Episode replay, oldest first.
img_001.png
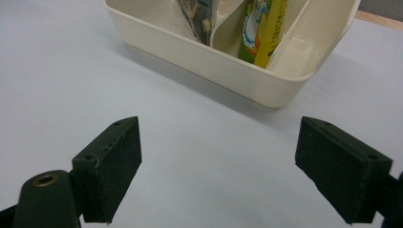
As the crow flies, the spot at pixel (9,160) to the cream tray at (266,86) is 8.6 in.
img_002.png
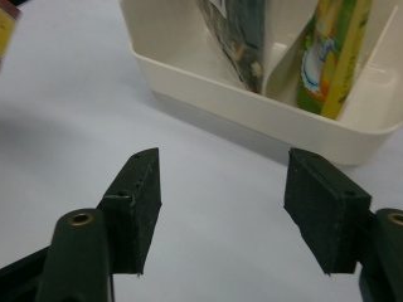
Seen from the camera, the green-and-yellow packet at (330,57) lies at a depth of 6.4 in.
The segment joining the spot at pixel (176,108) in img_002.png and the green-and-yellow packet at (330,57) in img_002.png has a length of 5.6 in.
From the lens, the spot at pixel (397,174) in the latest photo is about 7.7 in away.
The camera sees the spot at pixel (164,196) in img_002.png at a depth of 8.2 in.
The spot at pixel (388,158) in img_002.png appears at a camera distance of 8.1 in.
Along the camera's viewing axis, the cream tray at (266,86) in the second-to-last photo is 6.8 in out.
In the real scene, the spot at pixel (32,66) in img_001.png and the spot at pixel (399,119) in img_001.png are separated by 15.2 in, point to point.
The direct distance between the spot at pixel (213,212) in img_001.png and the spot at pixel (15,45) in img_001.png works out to 11.8 in.
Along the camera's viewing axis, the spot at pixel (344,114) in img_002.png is 9.1 in out.
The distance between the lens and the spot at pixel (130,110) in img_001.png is 7.8 in.
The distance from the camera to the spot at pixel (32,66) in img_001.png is 9.0 in.
